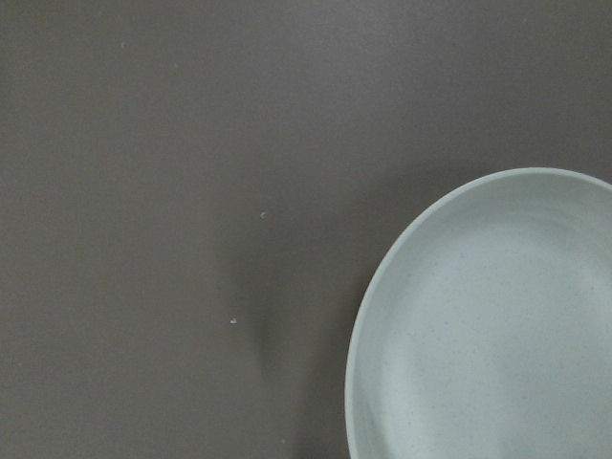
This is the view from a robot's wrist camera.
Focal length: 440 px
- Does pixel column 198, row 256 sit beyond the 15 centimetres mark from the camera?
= yes
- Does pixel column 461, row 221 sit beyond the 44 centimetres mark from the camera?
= no
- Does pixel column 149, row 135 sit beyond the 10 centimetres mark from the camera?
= yes
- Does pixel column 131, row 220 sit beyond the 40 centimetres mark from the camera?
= no
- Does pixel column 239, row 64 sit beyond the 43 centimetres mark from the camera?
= no
